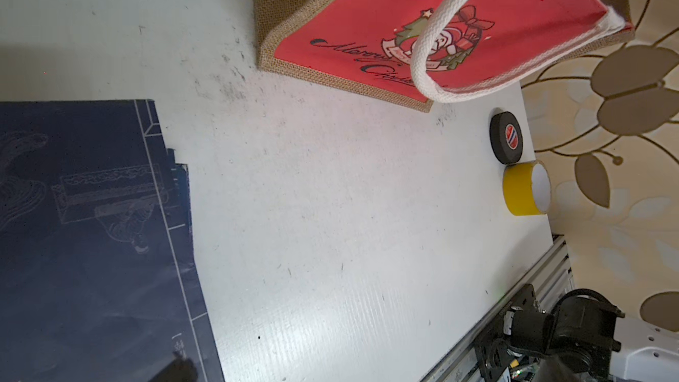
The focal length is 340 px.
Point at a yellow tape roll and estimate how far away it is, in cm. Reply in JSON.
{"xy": [525, 196], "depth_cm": 57.6}
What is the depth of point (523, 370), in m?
0.54
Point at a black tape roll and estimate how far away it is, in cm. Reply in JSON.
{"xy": [507, 138], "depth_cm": 59.8}
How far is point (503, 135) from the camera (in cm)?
59.0
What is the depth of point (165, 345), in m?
0.18
